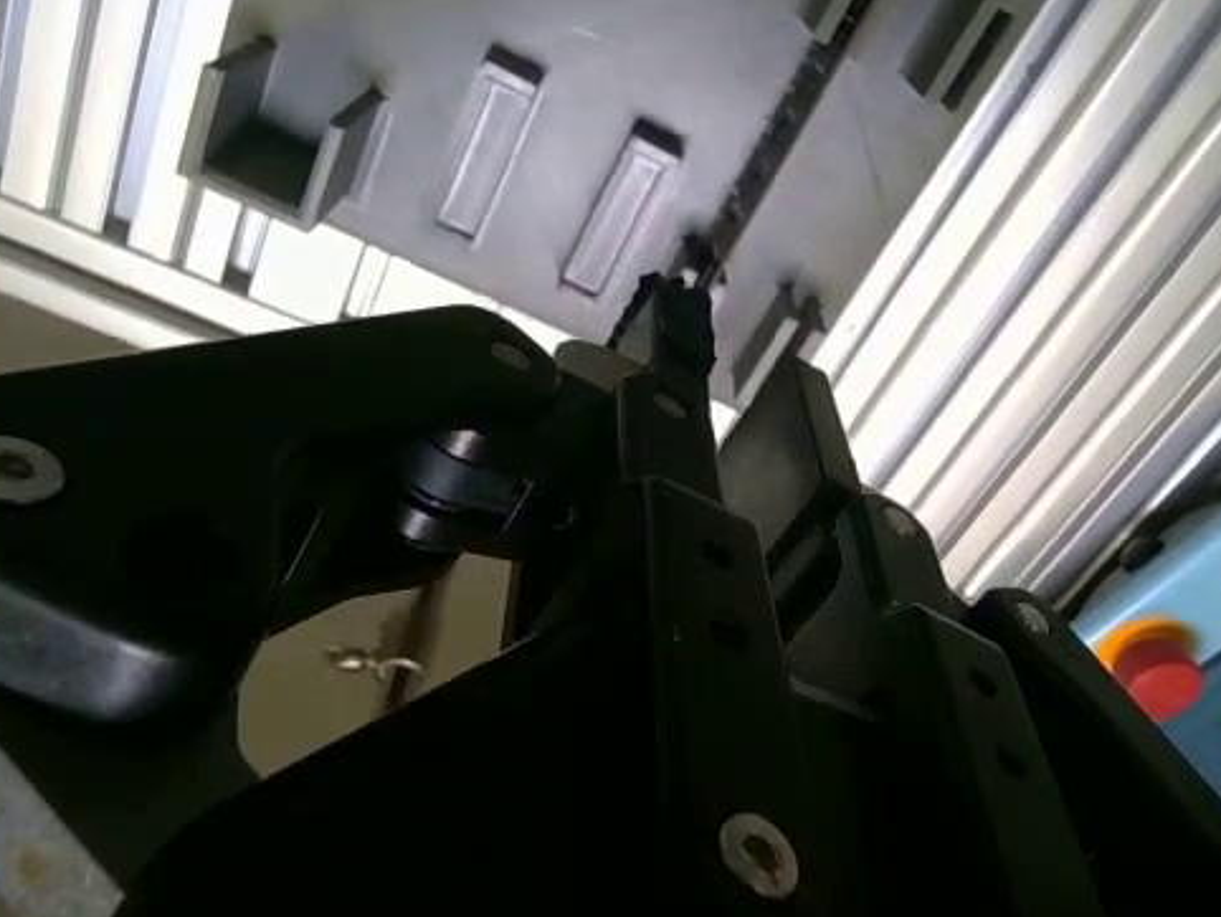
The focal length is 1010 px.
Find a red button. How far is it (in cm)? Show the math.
Pixel: (1158, 672)
Endpoints: (1135, 644), (1189, 708)
Span in the image = √((1189 − 1135)² + (708 − 644)²) = 84 px
Actual span ≈ 3.0 cm
Depth = focal length × actual span / span in the image = 1010 × 3.0 / 84 = 36.1 cm
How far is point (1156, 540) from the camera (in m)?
0.377
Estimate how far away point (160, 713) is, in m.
0.065
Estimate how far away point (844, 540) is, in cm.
11.6
